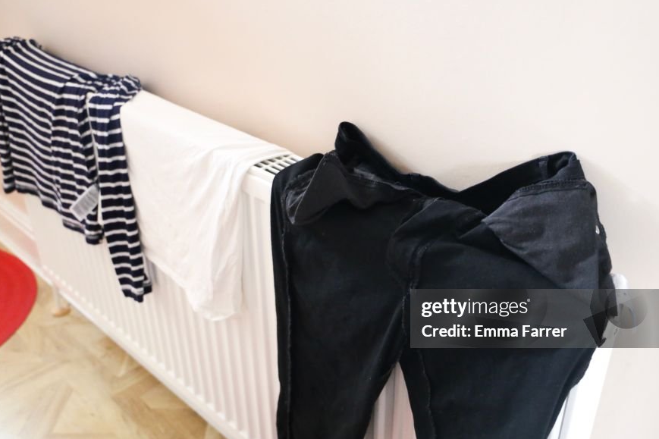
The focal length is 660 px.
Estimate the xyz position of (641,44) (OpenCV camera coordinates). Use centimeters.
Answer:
(30, -17, 64)

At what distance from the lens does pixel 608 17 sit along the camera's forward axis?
66 cm

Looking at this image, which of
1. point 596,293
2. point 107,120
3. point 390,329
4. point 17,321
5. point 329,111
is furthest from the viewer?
point 17,321

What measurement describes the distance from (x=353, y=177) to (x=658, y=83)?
0.34m

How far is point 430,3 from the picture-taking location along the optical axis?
79 centimetres

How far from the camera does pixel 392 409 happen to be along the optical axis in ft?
3.10

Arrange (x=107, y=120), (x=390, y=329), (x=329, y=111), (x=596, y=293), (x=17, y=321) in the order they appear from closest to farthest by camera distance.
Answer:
(x=596, y=293) → (x=390, y=329) → (x=329, y=111) → (x=107, y=120) → (x=17, y=321)

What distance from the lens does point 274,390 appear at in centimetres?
119

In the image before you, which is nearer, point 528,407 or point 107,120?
point 528,407

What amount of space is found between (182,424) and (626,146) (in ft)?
4.09

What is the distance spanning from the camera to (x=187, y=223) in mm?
1120

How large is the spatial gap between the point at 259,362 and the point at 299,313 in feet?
0.88

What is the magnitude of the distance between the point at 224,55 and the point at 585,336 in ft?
2.38

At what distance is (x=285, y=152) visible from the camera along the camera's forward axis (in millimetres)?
1029

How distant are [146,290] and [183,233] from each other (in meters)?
0.27

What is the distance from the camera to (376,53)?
0.87 metres

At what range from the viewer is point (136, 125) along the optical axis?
1150 mm

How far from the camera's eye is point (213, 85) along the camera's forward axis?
3.81ft

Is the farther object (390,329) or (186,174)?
(186,174)

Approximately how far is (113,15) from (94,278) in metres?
0.63

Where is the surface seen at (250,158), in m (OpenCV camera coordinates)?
(-0.12, -0.09, 0.99)

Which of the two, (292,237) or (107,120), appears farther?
(107,120)

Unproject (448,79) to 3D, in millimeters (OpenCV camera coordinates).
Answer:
(145, -170, 809)
